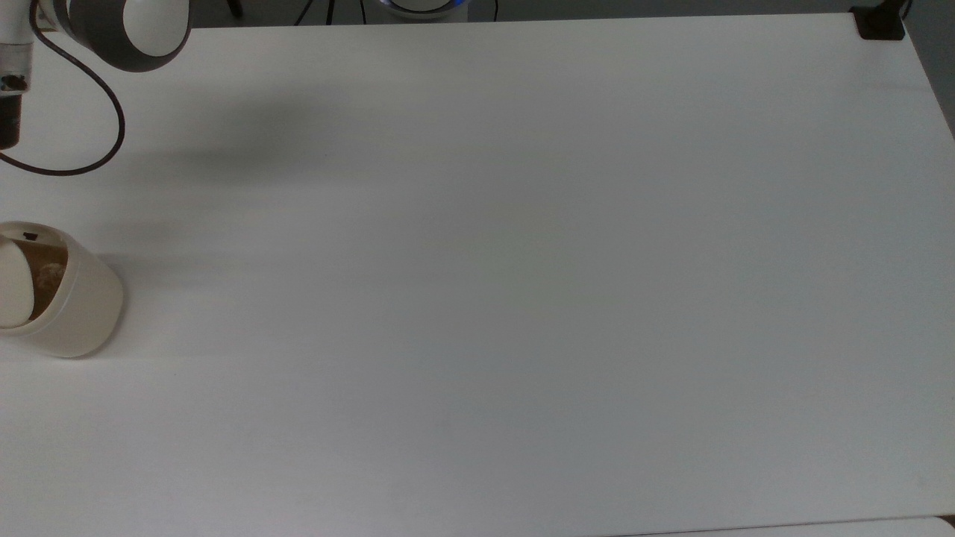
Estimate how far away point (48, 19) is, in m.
0.623
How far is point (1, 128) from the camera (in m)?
0.613
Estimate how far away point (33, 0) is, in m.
0.602
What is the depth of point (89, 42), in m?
0.589
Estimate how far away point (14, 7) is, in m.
0.575
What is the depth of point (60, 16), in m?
0.598
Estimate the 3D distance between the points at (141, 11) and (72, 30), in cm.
7.6
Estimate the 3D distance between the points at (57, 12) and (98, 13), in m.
0.063
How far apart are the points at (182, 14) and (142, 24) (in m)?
0.043
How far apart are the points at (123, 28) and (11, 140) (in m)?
0.168
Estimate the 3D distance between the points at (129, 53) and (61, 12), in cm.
7.0
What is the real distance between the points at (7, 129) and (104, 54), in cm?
12.4
